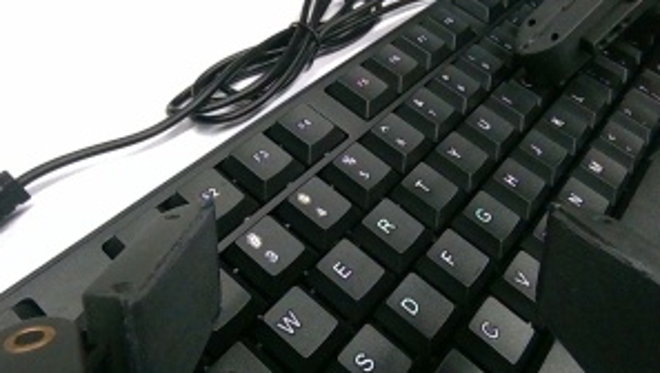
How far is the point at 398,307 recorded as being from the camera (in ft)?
0.390

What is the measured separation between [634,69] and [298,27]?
0.142 m

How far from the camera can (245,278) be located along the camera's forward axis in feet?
0.401

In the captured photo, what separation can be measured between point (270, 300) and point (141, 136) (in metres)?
0.072

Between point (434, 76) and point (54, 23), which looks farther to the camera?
point (54, 23)

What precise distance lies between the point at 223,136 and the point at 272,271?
6.9 centimetres

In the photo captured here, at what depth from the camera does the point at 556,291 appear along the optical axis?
8.6 centimetres

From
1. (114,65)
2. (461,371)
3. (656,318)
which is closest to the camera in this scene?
(656,318)

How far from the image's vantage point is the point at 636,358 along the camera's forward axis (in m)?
0.069

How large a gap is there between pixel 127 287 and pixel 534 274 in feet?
0.352

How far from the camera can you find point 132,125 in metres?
0.170

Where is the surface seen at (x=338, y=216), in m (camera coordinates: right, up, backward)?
(0.002, -0.008, -0.132)

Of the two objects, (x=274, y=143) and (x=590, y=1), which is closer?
(x=274, y=143)

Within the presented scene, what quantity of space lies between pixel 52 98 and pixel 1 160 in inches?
1.20

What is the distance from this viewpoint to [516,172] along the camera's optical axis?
152mm

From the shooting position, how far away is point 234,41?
8.12 inches

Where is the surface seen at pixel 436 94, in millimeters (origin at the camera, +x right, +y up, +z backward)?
(38, 32, -171)

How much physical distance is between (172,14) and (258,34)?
0.039m

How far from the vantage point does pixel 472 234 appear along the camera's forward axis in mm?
137

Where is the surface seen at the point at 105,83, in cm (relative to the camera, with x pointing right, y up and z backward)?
(-8.3, 3.8, -18.1)

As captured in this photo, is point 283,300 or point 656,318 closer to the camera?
point 656,318

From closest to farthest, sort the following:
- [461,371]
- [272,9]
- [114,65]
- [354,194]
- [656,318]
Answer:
[656,318] < [461,371] < [354,194] < [114,65] < [272,9]

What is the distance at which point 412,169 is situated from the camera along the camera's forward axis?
153mm
